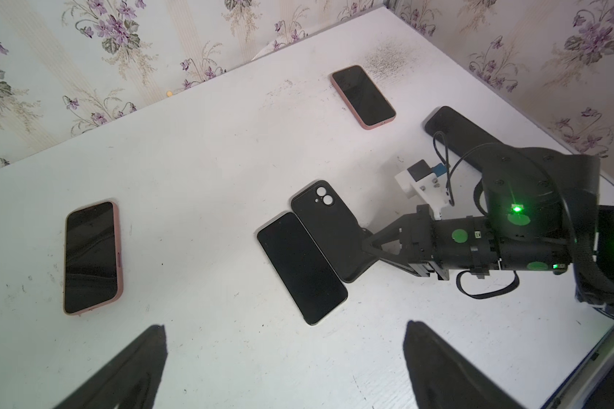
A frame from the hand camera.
**To push the pink case at (115, 210) off the nearer of the photo's left and right edges, which side of it do I poke, right or left?**
right

**Within the frame, could more equal-width items be lined up side by side to the right of the pink case at (115, 210) than to its left?**
yes

